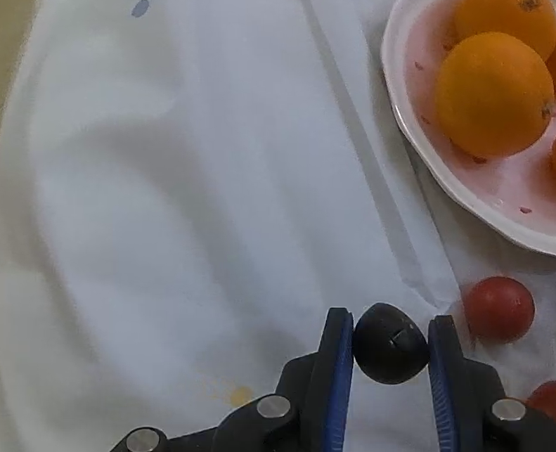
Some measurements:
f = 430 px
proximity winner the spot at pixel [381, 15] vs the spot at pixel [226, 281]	the spot at pixel [226, 281]
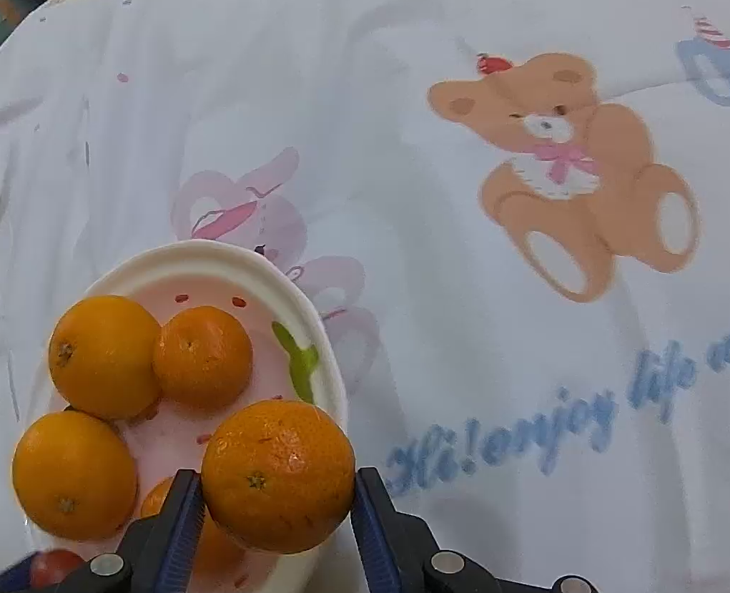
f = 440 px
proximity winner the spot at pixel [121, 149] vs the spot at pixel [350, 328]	the spot at pixel [350, 328]
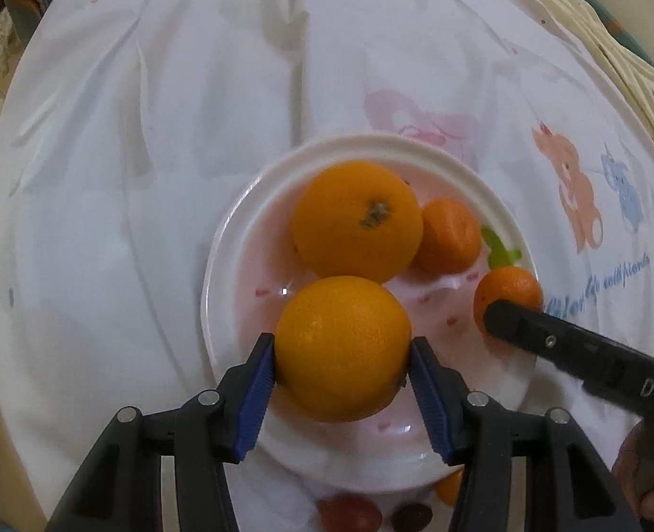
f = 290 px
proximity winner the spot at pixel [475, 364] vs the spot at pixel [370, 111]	the spot at pixel [475, 364]
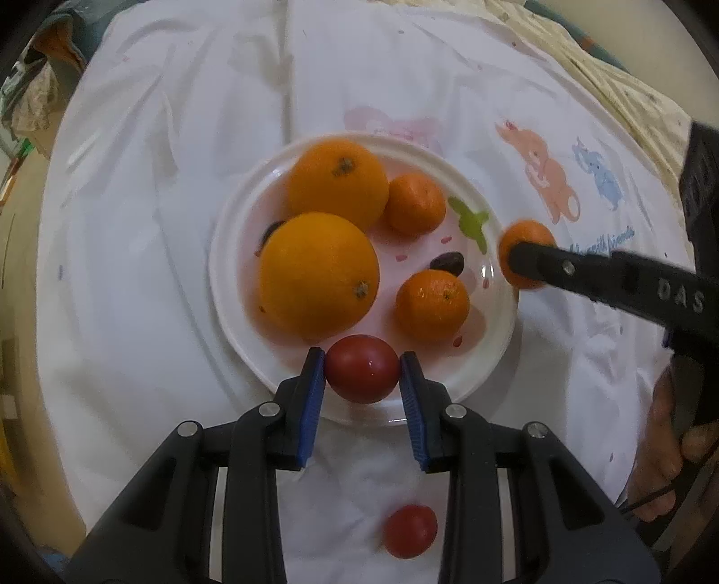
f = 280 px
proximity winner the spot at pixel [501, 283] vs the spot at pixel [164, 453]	the spot at pixel [164, 453]
